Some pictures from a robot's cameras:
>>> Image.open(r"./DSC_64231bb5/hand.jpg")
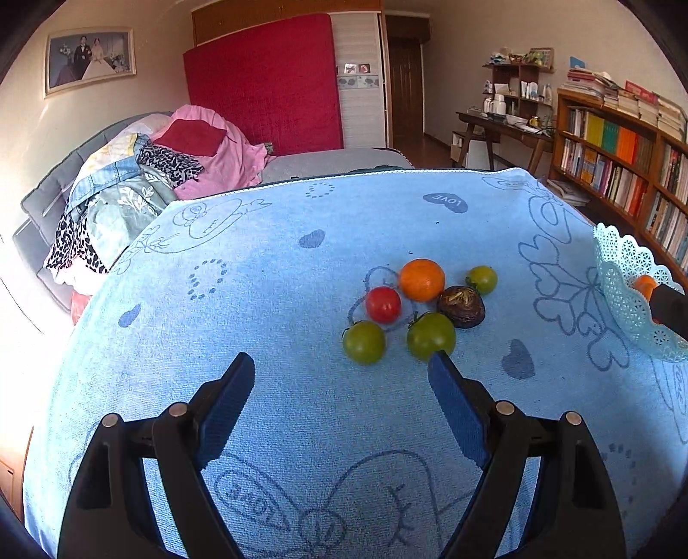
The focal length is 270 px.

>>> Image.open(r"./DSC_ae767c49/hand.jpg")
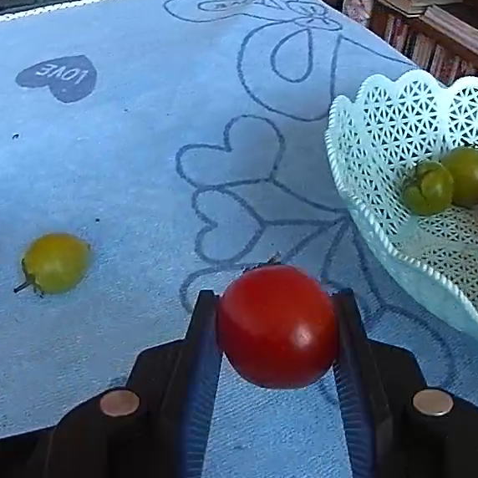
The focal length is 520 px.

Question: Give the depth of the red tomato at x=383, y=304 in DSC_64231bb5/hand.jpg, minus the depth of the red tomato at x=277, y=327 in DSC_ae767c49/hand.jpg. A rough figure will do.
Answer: 0.09 m

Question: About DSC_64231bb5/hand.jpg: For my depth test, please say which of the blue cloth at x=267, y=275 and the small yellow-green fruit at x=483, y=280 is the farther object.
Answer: the blue cloth

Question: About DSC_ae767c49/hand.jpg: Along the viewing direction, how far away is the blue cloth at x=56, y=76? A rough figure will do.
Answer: ~0.37 m

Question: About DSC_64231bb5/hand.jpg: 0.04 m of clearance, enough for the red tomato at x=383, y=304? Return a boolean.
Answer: true

